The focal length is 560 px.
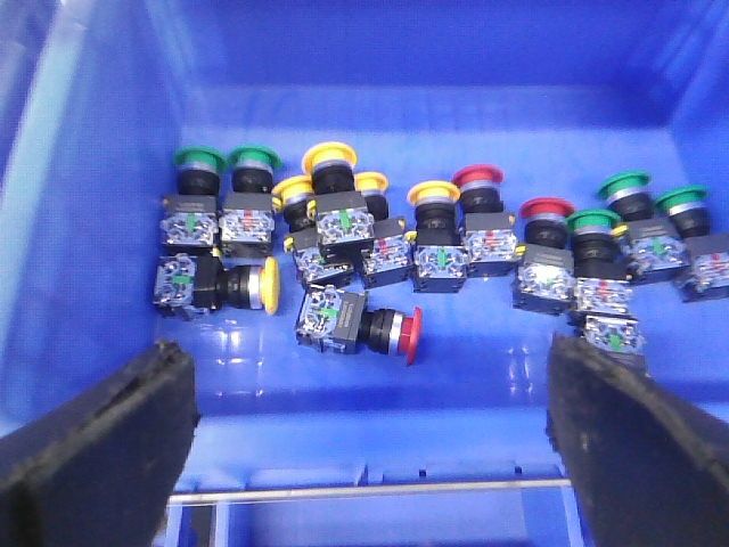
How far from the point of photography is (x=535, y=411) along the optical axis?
203mm

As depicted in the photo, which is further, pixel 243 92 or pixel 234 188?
pixel 243 92

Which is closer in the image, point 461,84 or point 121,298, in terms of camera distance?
point 121,298

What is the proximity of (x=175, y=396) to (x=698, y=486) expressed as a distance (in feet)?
0.251

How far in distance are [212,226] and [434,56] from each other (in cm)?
22.0

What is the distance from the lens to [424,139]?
17.74 inches

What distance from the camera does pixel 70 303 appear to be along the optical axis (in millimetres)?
254

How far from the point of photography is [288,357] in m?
0.362

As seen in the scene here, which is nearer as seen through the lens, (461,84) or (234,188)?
(234,188)

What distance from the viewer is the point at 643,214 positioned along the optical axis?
394 millimetres

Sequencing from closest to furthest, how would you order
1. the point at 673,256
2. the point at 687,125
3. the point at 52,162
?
1. the point at 52,162
2. the point at 673,256
3. the point at 687,125

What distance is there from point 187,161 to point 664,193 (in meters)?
0.358

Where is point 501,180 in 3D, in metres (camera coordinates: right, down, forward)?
(0.100, -0.049, 0.409)

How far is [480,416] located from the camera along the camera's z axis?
0.201m

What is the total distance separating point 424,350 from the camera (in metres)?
0.371

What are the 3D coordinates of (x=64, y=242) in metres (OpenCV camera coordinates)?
(-0.134, -0.003, 0.250)

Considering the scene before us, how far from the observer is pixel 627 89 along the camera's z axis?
0.482 metres

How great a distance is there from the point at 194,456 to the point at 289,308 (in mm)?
192

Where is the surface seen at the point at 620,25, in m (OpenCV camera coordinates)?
(0.191, -0.167, 0.423)

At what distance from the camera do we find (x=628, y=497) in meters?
0.082

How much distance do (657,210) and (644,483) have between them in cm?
38.0

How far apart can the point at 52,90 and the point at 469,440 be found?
9.25 inches

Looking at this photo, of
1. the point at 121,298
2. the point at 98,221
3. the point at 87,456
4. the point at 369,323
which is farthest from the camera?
the point at 369,323
